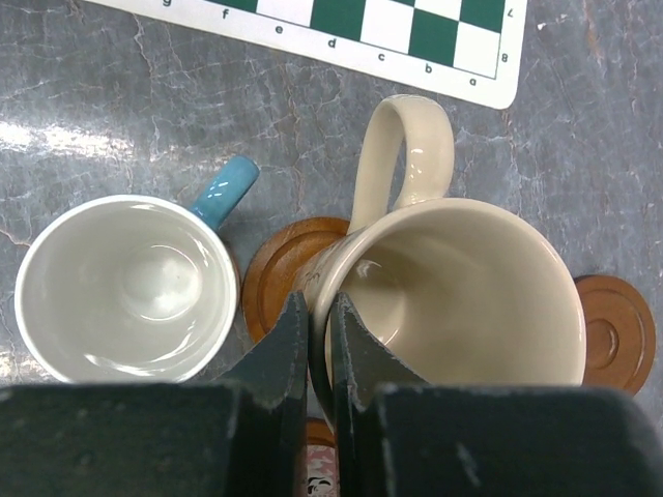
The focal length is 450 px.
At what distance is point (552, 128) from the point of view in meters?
0.359

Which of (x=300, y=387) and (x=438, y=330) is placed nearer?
(x=300, y=387)

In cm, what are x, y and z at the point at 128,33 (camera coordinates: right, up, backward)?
(-12.8, 13.5, -27.9)

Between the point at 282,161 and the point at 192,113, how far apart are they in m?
0.065

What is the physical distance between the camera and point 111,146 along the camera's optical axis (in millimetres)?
275

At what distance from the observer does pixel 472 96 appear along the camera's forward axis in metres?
0.340

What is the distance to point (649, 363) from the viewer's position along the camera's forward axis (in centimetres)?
36.7

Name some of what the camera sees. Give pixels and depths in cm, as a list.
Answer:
- cream cup (470, 291): 17.8 cm
- brown coaster (279, 270): 29.3 cm

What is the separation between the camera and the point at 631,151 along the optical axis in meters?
0.380

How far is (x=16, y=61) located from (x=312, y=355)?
0.285 meters

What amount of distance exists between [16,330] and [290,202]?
0.183m

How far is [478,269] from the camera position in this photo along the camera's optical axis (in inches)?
6.69

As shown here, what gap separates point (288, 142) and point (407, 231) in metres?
0.159

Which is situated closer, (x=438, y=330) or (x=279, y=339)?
(x=279, y=339)

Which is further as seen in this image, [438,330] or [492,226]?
[438,330]

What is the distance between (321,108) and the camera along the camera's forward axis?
1.018 feet

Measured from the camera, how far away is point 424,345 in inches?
7.92

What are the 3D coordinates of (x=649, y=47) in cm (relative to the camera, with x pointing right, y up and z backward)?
(27.4, 17.4, -38.6)
